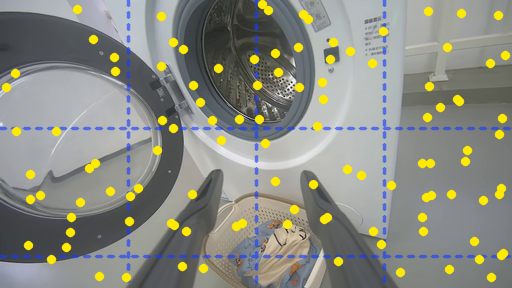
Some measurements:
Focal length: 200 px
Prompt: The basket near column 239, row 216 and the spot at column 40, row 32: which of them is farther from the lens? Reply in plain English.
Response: In terms of distance to the camera, between the basket near column 239, row 216 and the spot at column 40, row 32 the larger belongs to the basket near column 239, row 216.

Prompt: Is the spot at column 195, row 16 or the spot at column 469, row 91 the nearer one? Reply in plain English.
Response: Of the spot at column 469, row 91 and the spot at column 195, row 16, the one nearer the lens is the spot at column 195, row 16.

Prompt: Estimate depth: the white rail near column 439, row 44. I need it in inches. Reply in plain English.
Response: The range from the camera to the white rail near column 439, row 44 is 33.9 in.

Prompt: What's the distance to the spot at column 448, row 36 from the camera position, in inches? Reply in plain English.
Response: The scene depth at the spot at column 448, row 36 is 32.7 in.

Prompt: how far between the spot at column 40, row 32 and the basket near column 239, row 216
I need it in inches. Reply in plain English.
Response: A straight line from the spot at column 40, row 32 to the basket near column 239, row 216 would be 23.9 in long.

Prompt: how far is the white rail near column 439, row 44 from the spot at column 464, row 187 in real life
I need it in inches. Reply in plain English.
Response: As the crow flies, the spot at column 464, row 187 to the white rail near column 439, row 44 is 28.7 in.

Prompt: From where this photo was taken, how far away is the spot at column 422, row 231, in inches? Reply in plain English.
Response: Seen from the camera, the spot at column 422, row 231 lies at a depth of 19.6 in.

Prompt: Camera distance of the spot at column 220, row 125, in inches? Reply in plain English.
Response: Looking through the camera, the spot at column 220, row 125 is about 21.8 in away.

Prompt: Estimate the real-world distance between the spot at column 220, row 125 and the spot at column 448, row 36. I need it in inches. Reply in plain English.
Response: The actual distance between the spot at column 220, row 125 and the spot at column 448, row 36 is close to 43.8 in.

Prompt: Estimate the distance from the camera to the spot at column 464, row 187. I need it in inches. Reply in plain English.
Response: Relative to the camera, the spot at column 464, row 187 sits at a depth of 21.8 in.

